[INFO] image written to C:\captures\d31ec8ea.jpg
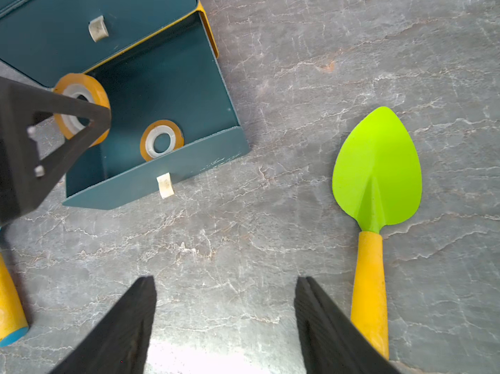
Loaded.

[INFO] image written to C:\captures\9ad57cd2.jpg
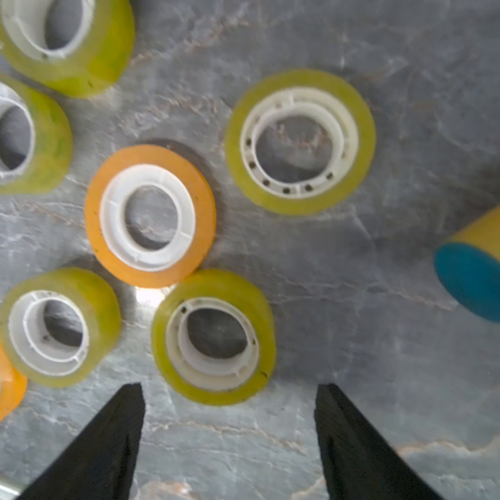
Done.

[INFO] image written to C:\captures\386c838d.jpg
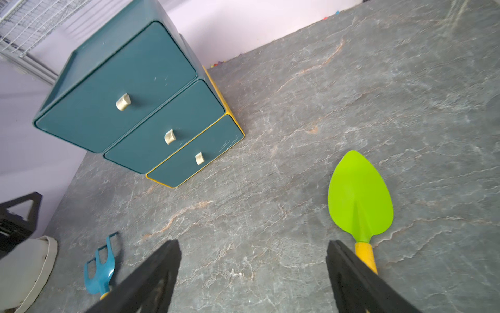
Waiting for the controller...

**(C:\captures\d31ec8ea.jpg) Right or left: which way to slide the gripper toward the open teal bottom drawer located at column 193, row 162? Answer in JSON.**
{"result": "left"}

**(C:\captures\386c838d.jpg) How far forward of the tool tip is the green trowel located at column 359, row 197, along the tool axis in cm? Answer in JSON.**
{"result_cm": 12.0}

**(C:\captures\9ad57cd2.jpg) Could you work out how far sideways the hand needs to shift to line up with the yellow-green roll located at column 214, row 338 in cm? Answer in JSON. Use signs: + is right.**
{"right_cm": -0.6}

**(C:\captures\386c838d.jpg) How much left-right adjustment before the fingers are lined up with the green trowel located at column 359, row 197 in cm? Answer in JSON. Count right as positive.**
{"right_cm": 14.2}

